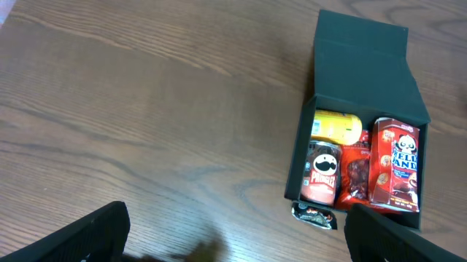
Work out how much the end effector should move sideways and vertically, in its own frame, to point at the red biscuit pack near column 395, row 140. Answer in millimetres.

Move 262 mm to the right and 111 mm down.

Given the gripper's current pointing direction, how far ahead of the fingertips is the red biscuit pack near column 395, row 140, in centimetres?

I'd say 26.8 cm.

